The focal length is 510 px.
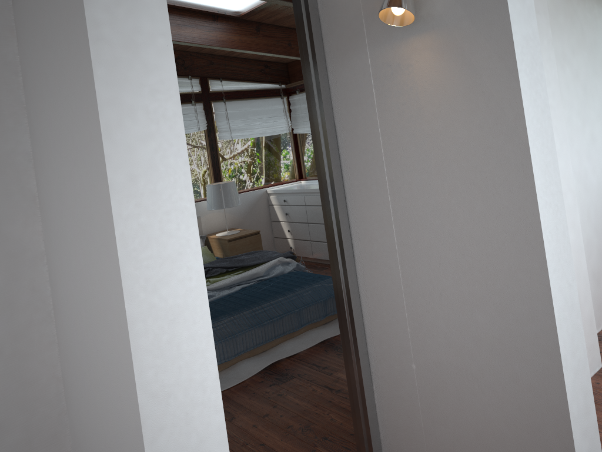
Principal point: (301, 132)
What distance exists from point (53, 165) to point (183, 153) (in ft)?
1.26

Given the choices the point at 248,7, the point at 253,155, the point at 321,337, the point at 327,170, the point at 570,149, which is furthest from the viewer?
the point at 253,155

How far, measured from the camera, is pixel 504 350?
157 centimetres

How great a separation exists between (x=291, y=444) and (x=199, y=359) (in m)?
1.88

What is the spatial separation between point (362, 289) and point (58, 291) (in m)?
1.16

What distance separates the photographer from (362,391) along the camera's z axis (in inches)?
79.0

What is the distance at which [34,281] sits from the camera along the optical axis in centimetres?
129

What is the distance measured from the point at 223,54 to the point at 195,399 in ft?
19.4

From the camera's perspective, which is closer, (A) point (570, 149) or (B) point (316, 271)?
(A) point (570, 149)

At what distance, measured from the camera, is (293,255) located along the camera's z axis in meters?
4.79

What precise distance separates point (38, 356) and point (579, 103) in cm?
334

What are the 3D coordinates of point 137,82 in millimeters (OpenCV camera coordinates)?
(-298, -92, 937)

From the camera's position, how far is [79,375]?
117 centimetres

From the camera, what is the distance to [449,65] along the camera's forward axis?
162cm

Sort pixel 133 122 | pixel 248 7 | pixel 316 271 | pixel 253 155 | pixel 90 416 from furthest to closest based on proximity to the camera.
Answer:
pixel 253 155 > pixel 316 271 > pixel 248 7 > pixel 90 416 > pixel 133 122

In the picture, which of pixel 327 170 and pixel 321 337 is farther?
pixel 321 337

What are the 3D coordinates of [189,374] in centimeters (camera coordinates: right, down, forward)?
(-20, 44, 94)

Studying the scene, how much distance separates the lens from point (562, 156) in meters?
2.75

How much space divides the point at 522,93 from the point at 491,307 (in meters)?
0.66

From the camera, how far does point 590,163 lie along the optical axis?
3.38m

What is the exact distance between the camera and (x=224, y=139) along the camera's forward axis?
648 centimetres

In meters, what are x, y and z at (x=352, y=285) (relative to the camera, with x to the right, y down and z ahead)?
(0.20, 0.60, 2.01)

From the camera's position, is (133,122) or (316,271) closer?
(133,122)
